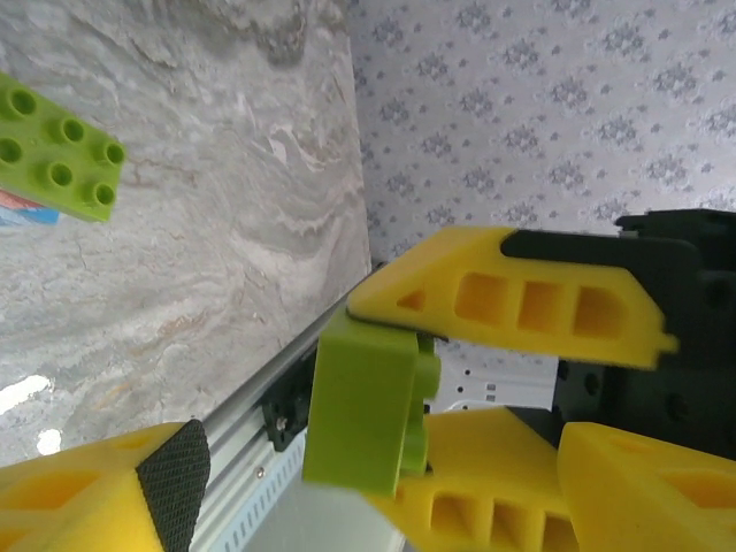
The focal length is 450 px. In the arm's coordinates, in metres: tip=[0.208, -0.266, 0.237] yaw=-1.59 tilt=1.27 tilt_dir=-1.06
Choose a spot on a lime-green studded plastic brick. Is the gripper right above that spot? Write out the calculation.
Lime-green studded plastic brick: pixel (60, 163)
Where the gripper would land: (379, 446)
Offset right in the picture ≈ 0.009 m, ignoring height (the point only appears left of the landing spot because of the viewpoint)
Offset up in the picture ≈ 0.075 m
Picture right, in the arm's axes = (cos(yaw), sin(yaw)) = (cos(-1.59), sin(-1.59)) = (-0.019, -1.000)
Picture up, in the arm's axes = (-sin(yaw), cos(yaw)) = (1.000, -0.019)
Move = offset right × picture right + offset up × picture up = 0.009 × (-0.019, -1.000) + 0.075 × (1.000, -0.019) = (0.075, -0.010) m
Goal = tip + move = (0.208, -0.266) + (0.075, -0.010) = (0.283, -0.276) m
Distance to move = √(0.075² + (-0.010)²) = 0.076 m
Lined up (within 0.02 m)? 0.076 ≥ 0.02, so no
